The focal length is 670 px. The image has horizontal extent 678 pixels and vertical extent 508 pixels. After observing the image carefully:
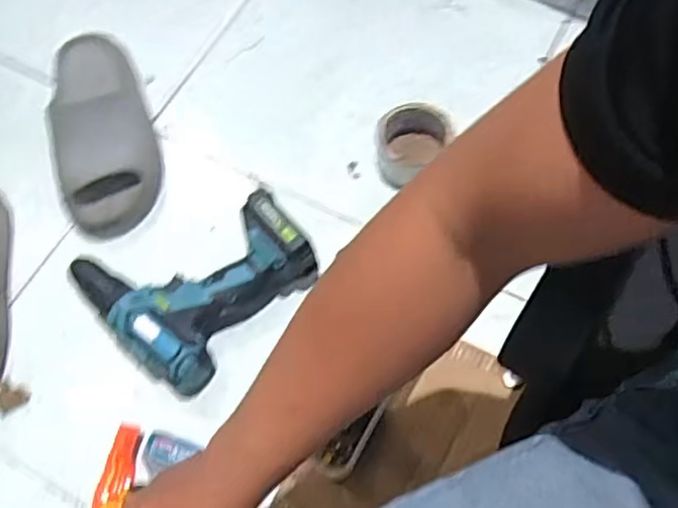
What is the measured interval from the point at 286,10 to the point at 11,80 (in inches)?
14.92

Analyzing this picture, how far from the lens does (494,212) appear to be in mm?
323

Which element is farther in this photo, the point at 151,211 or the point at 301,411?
the point at 151,211

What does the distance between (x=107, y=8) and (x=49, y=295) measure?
44.6 cm

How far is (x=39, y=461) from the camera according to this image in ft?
2.237

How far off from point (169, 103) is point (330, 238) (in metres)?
0.286

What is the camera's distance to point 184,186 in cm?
80.6

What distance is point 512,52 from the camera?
34.53 inches

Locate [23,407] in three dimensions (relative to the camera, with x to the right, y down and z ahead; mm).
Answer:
(-332, 162, 699)

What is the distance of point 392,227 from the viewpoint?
356 mm

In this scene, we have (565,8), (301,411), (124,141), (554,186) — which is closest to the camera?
(554,186)

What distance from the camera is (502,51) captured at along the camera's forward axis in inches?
34.63

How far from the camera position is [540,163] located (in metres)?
0.293

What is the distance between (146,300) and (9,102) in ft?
1.237

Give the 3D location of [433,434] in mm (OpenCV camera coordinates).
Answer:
(94, 180, 659)

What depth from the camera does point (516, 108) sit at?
1.028 feet

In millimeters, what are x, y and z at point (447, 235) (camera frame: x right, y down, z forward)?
(56, -9, 342)

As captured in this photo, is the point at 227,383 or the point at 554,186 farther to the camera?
the point at 227,383

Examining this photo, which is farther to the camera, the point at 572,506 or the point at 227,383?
the point at 227,383

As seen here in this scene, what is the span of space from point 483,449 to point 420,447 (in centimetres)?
6.2

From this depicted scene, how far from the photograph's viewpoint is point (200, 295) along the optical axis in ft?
2.284

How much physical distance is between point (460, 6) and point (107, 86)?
47.2cm

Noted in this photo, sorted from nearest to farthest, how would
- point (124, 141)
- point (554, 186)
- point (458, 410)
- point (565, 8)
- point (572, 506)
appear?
1. point (554, 186)
2. point (572, 506)
3. point (458, 410)
4. point (124, 141)
5. point (565, 8)
